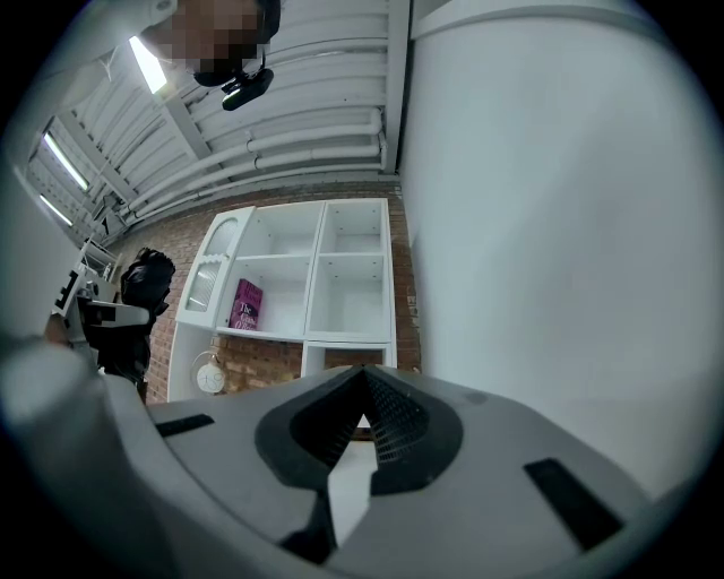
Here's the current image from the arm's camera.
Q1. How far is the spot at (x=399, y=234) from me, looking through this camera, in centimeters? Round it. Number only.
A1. 114

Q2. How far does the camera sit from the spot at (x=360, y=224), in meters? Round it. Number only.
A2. 0.95

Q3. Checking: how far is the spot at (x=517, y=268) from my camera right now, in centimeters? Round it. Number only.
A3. 25

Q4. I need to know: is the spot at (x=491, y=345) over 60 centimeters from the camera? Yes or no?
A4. No

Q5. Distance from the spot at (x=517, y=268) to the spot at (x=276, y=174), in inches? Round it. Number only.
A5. 67

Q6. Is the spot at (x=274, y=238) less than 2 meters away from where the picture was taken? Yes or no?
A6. Yes

